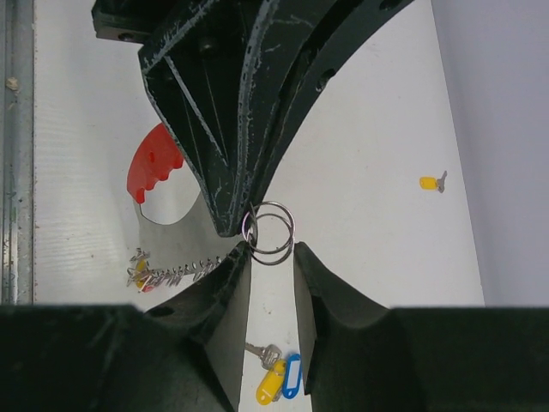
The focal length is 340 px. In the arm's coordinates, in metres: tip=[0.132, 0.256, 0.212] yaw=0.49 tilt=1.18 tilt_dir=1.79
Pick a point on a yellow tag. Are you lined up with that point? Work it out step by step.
Yellow tag: pixel (271, 384)
Where the gripper would land, going straight down: (156, 264)
Error right in the image ≈ 0.127 m
Error up in the image ≈ -0.121 m
Image right, in the arm's axes = (cos(yaw), sin(yaw)) = (cos(0.49), sin(0.49)) = (0.882, 0.471)
Image up, in the arm's axes = (-sin(yaw), cos(yaw)) = (-0.471, 0.882)
Move = error right × image right + error up × image up = 0.127 × (0.882, 0.471) + (-0.121) × (-0.471, 0.882) = (0.169, -0.047) m
Target = tip + move = (0.132, 0.256) + (0.169, -0.047) = (0.301, 0.209) m
Distance to move = √(0.169² + (-0.047)²) = 0.175 m
Lined up (within 0.02 m)? 0.175 ≥ 0.02, so no
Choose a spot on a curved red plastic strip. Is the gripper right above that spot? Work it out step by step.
Curved red plastic strip: pixel (157, 156)
Where the gripper would land, going straight down: (156, 264)
Error right in the image ≈ -0.038 m
Error up in the image ≈ 0.056 m
Image right, in the arm's axes = (cos(yaw), sin(yaw)) = (cos(0.49), sin(0.49)) = (0.882, 0.471)
Image up, in the arm's axes = (-sin(yaw), cos(yaw)) = (-0.471, 0.882)
Move = error right × image right + error up × image up = -0.038 × (0.882, 0.471) + 0.056 × (-0.471, 0.882) = (-0.060, 0.031) m
Target = tip + move = (0.132, 0.256) + (-0.060, 0.031) = (0.072, 0.287) m
Distance to move = √((-0.060)² + 0.031²) = 0.068 m
Lined up (within 0.02 m)? 0.068 ≥ 0.02, so no
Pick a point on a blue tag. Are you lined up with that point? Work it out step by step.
Blue tag: pixel (292, 378)
Where the gripper would land, going straight down: (156, 264)
Error right in the image ≈ 0.154 m
Error up in the image ≈ -0.119 m
Image right, in the arm's axes = (cos(yaw), sin(yaw)) = (cos(0.49), sin(0.49)) = (0.882, 0.471)
Image up, in the arm's axes = (-sin(yaw), cos(yaw)) = (-0.471, 0.882)
Move = error right × image right + error up × image up = 0.154 × (0.882, 0.471) + (-0.119) × (-0.471, 0.882) = (0.192, -0.032) m
Target = tip + move = (0.132, 0.256) + (0.192, -0.032) = (0.324, 0.224) m
Distance to move = √(0.192² + (-0.032)²) = 0.195 m
Lined up (within 0.02 m)? 0.195 ≥ 0.02, so no
